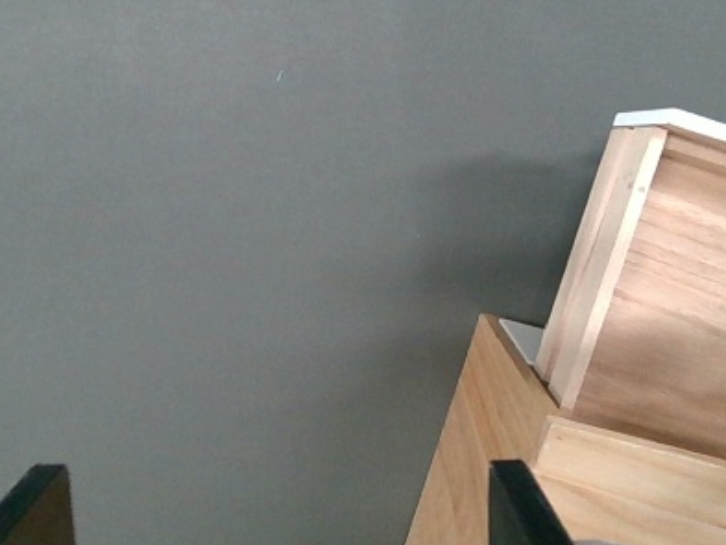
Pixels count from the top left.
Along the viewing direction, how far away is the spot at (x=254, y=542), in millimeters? 662
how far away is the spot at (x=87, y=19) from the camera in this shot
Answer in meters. 0.543
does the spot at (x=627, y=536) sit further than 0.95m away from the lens no
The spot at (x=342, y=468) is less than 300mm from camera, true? no
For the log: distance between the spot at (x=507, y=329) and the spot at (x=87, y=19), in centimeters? 40.9
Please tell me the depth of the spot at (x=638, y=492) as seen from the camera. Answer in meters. 0.414
